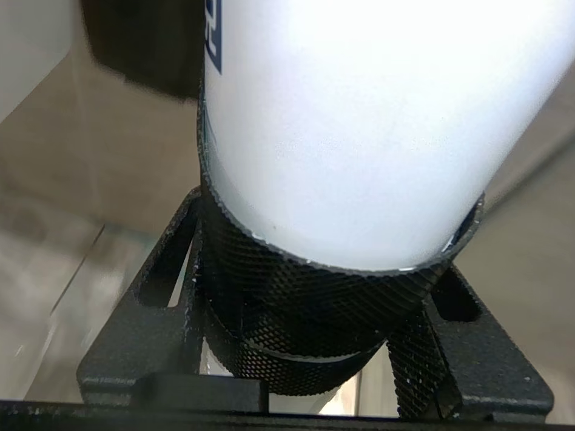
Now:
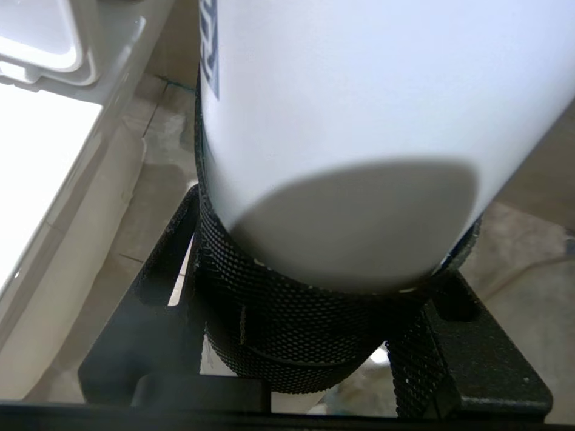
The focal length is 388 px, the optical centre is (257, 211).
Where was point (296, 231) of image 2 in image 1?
moved
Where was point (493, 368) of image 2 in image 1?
on the gripper
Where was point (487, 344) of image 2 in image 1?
on the gripper
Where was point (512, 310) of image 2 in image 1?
out of view
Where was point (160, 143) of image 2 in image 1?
[82, 312]
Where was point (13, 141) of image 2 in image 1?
out of view
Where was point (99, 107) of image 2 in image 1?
out of view
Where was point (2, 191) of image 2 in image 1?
out of view
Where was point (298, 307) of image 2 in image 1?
on the gripper
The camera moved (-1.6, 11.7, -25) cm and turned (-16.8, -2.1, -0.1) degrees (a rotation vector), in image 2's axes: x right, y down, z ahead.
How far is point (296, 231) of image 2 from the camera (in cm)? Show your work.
In image 1: it moved, so can't triangulate
Depth by eye ≈ 6.1 cm
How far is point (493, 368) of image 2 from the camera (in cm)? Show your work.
In image 1: it moves with the camera, so can't triangulate
Depth by eye ≈ 6.7 cm
